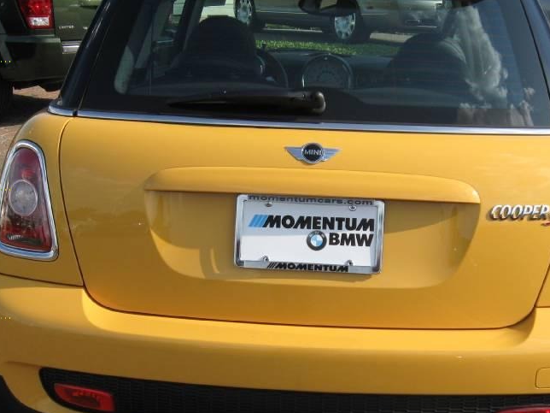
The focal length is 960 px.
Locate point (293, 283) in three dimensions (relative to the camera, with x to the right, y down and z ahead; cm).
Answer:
(5, 20, 256)

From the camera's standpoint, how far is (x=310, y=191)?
2.54m

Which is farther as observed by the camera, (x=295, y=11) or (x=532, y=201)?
(x=295, y=11)

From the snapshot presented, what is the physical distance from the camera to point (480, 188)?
254 cm

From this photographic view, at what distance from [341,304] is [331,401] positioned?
25cm

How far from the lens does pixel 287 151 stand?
2584 mm

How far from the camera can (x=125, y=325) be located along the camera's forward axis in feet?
8.42

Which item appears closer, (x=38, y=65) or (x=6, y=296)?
(x=6, y=296)

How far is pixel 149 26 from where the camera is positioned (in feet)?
9.61

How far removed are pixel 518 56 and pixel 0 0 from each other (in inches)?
308

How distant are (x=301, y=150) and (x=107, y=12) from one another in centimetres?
81

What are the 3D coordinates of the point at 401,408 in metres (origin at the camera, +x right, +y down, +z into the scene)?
(0.33, 0.53, 2.51)

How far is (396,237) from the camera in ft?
8.34

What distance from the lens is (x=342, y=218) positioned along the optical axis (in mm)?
2542

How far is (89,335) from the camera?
2551mm

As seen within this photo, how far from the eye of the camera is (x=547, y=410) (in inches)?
101

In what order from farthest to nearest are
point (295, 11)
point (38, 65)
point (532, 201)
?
point (38, 65)
point (295, 11)
point (532, 201)

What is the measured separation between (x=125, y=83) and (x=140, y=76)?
0.17 ft

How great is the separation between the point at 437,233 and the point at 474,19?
725 millimetres

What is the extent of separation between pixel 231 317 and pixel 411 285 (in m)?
0.48

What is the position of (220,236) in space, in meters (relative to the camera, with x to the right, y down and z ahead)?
(-0.14, 0.08, 2.57)

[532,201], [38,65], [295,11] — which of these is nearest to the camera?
[532,201]

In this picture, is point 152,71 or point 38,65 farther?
point 38,65
